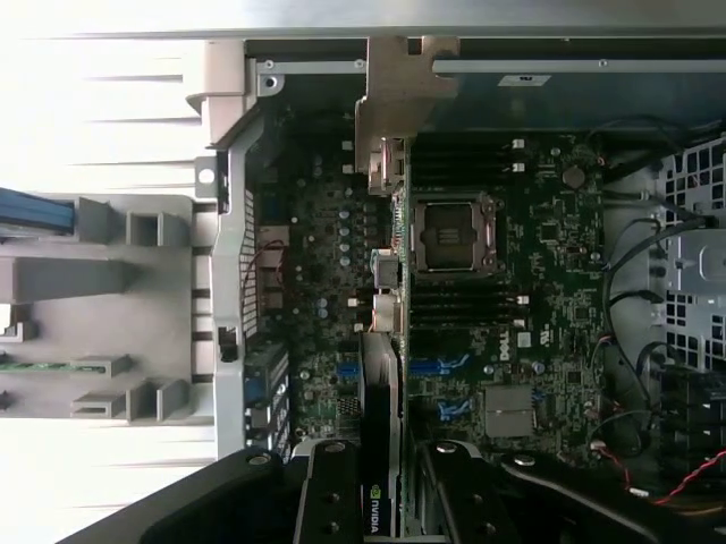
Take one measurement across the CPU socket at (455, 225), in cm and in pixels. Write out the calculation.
Physical span ≈ 7.4 cm
Opposite edges: (454, 194), (457, 278)
Span in pixels = √((457 − 454)² + (278 − 194)²) = 84 px
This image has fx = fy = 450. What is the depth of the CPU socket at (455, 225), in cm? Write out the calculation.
Depth = focal length × physical span ÷ span in pixels = 450 × 7.4 ÷ 84 = 39.6 cm
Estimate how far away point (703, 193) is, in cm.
36.6
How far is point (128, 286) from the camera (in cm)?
40.7
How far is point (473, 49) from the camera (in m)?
0.247
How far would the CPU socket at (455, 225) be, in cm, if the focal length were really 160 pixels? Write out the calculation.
Depth = focal length × physical span ÷ span in pixels = 160 × 7.4 ÷ 84 = 14.1 cm
